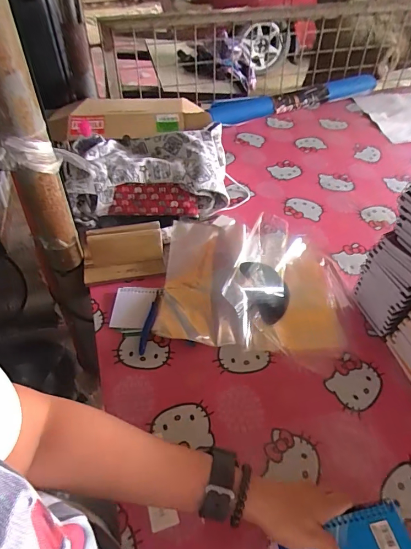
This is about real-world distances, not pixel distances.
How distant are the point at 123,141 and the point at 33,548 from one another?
792 millimetres

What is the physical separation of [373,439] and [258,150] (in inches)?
29.11

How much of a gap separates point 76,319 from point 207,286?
1.051ft

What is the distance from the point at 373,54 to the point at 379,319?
101.3cm

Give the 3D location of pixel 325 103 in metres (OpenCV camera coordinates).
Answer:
(0.371, -0.528, 1.181)

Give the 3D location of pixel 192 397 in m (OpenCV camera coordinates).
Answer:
(-0.018, 0.174, 0.545)

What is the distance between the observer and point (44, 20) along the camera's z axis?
127.1 cm

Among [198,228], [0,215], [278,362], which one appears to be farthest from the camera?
[0,215]

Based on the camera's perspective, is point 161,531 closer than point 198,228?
Yes

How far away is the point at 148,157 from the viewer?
786 millimetres

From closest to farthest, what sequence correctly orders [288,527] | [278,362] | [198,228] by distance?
[288,527] < [278,362] < [198,228]

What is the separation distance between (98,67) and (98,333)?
5.469 ft

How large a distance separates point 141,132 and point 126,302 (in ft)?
1.504

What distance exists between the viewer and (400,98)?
1198mm

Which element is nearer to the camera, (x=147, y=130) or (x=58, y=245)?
(x=58, y=245)

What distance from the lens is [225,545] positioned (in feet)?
1.414

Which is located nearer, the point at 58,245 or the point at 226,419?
the point at 226,419

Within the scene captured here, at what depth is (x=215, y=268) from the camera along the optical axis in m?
0.703

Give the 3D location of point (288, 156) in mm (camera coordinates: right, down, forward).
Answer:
(213, -302, 979)

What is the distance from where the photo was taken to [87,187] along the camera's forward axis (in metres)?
0.747

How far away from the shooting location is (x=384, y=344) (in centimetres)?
60.5

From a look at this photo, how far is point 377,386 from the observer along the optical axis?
55.8cm

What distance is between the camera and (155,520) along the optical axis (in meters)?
0.449
